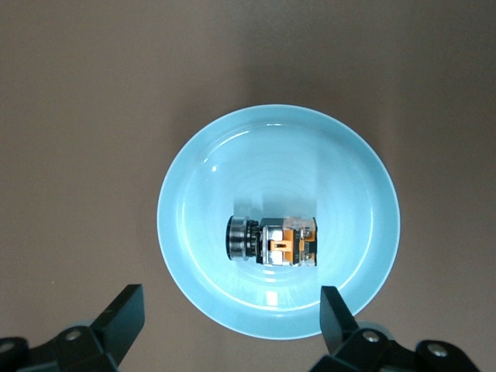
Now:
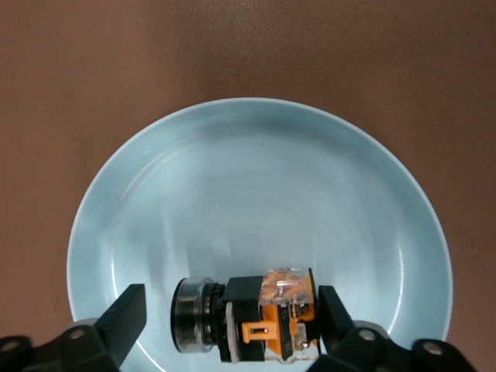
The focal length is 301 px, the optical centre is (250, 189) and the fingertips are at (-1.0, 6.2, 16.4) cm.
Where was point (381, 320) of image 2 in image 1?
[356, 255]
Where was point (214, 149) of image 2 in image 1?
[257, 136]
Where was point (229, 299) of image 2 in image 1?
[264, 226]
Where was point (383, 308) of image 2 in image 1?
[358, 248]
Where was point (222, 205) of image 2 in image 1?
[259, 172]
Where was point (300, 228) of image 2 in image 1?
[309, 190]
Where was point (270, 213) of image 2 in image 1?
[290, 179]
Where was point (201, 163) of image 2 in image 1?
[248, 144]
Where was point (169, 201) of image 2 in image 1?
[225, 167]
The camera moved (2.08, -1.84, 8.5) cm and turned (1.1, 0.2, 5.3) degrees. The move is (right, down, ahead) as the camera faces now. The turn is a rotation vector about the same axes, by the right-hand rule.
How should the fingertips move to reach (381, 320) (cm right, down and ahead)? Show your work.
In image 1: (356, 255)
Lens distortion: small
With the camera's turn undone = (356, 255) rotated by (-1.1, -0.2, -5.3) degrees = (361, 251)
Shift in y = 251 - 320 = -69 px
Pixels from centre = 251 - 189 = 62 px
Depth = (focal length · move down - pixels from centre · move ahead) / shift = (301 · (-1.84) - 62 · 8.5) / (-69) = (-553.84 - 527) / (-69) = -1080.84 / (-69) = 15.7 cm
Right of the camera = (x - centre x) · depth / focal length = (381 - 250) · 15.7 / 301 = 6.8 cm
Down from the camera = (y - centre y) · depth / focal length = (320 - 189) · 15.7 / 301 = 6.8 cm
Offset = (right, down, depth) - fingertips = (6.8, 6.8, 15.7) - (-1.0, 6.2, 16.4) = (7.8, 0.6, -0.7) cm
Between the fingers? no
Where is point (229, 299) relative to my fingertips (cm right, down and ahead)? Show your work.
In image 1: (264, 226)
Lens distortion: small
With the camera's turn undone = (264, 226) rotated by (-1.1, -0.2, -5.3) degrees = (267, 230)
Shift in y = 230 - 299 = -69 px
Pixels from centre = 230 - 189 = 41 px
Depth = (focal length · move down - pixels from centre · move ahead) / shift = (301 · (-1.84) - 41 · 8.5) / (-69) = (-553.84 - 348.5) / (-69) = -902.34 / (-69) = 13.1 cm
Right of the camera = (x - centre x) · depth / focal length = (229 - 250) · 13.1 / 301 = -0.9 cm
Down from the camera = (y - centre y) · depth / focal length = (299 - 189) · 13.1 / 301 = 4.8 cm
Offset = (right, down, depth) - fingertips = (-0.9, 4.8, 13.1) - (-1.0, 6.2, 16.4) = (0.1, -1.4, -3.3) cm
Between the fingers? maybe
